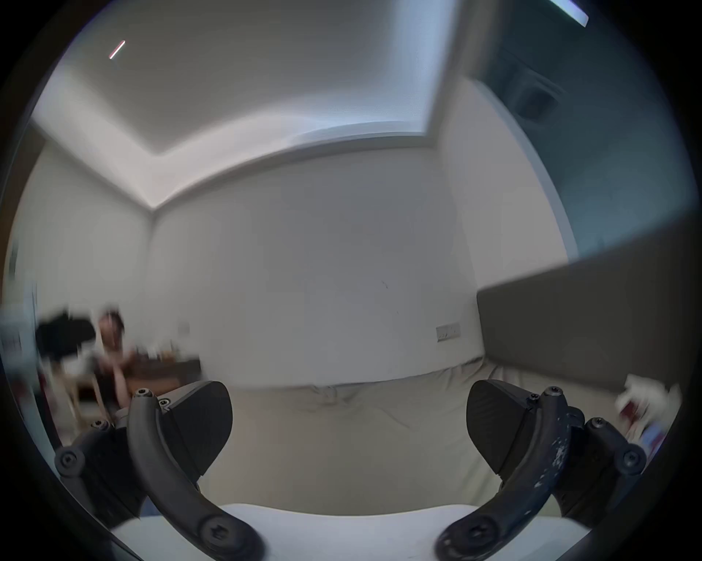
Query: Depth to pixel 317,213, please. Measure in m. Answer in JSON.
Result: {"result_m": 1.53}
Query: Quick one: depth of pixel 494,274 in m? Answer in JSON.
Result: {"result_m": 1.10}
Query: Pixel 479,300 closer than pixel 441,209? Answer in JSON.
Result: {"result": true}
Query: So which is further, pixel 340,166 or pixel 470,241? Answer in JSON.
Result: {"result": "pixel 340,166"}
